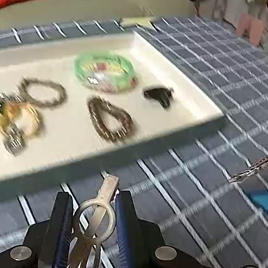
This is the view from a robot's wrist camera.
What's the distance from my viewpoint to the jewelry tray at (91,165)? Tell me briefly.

The jewelry tray at (91,165) has a depth from the camera of 9.3 in.

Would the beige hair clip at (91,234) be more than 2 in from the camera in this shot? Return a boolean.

true

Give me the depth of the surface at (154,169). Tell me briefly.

Measured from the camera, the surface at (154,169) is 10.8 in away.

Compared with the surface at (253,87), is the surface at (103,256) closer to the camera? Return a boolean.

true

